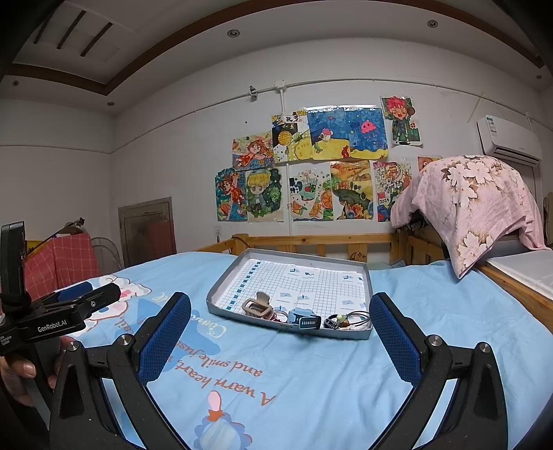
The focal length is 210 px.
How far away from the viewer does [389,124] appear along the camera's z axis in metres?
1.115

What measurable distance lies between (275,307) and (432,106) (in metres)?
1.596

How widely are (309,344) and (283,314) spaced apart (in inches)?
3.99

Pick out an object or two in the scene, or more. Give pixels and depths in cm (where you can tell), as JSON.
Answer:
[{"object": "pale bead", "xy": [339, 316], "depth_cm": 39.0}, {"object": "wooden bed rail", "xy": [311, 242], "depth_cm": 131.0}, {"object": "blue cartoon bedspread", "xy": [311, 381], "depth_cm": 25.0}, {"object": "grey shallow tray", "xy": [221, 287], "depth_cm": 50.0}, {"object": "light-blue clip", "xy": [302, 318], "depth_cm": 33.4}, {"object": "pink floral cloth", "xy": [474, 204]}]

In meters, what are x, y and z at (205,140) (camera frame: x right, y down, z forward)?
(-0.576, -0.733, 1.499)

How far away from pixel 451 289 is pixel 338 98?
1.317 meters

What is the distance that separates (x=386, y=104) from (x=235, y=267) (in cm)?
137.1

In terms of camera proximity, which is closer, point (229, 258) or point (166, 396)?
point (166, 396)

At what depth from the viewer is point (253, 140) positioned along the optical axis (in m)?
1.384

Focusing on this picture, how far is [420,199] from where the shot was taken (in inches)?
25.33

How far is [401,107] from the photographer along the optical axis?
1.066 metres

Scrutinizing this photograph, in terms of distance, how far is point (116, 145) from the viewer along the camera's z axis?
1.885 meters

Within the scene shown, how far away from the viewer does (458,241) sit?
1.343 ft

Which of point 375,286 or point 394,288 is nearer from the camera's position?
point 394,288

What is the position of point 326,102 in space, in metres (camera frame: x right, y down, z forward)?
(0.323, -0.882, 1.210)

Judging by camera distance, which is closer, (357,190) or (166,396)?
(166,396)

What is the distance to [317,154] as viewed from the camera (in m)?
1.279

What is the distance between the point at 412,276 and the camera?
1.593 feet
